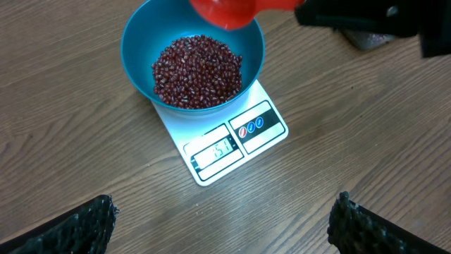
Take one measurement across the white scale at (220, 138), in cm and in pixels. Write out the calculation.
Actual size ≈ 15.1 cm
Opposite edges: (177, 146), (268, 95)
Size in pixels = √((268 − 177)² + (146 − 95)²) = 104 px
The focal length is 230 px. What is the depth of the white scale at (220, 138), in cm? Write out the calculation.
Depth = focal length × actual size / size in pixels = 230 × 15.1 / 104 = 33.4 cm
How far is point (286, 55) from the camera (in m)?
0.390
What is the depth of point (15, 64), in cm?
35.6
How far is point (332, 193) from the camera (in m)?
0.328
